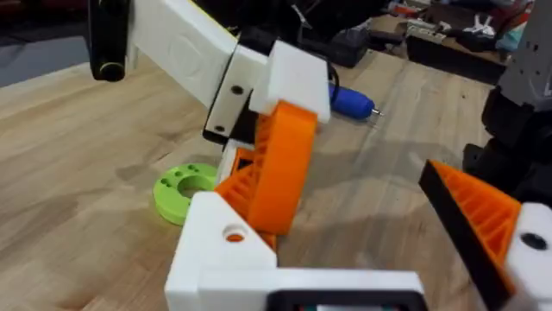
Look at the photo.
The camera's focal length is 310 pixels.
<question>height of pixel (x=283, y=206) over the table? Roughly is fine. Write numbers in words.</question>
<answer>twenty centimetres</answer>
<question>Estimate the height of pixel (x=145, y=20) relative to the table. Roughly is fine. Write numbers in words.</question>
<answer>twenty-one centimetres</answer>
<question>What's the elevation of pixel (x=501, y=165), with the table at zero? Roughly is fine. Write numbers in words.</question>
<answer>six centimetres</answer>
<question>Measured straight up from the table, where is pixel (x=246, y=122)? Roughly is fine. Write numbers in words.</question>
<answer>sixteen centimetres</answer>
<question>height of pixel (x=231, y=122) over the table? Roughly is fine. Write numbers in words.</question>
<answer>sixteen centimetres</answer>
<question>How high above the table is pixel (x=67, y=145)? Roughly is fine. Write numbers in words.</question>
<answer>zero centimetres</answer>
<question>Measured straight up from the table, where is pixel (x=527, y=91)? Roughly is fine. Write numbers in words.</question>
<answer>seventeen centimetres</answer>
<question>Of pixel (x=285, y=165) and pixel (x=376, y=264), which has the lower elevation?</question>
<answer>pixel (x=376, y=264)</answer>
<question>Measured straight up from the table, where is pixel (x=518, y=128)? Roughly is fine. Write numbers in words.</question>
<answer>thirteen centimetres</answer>
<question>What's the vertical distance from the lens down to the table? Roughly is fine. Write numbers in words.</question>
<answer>twenty-eight centimetres</answer>
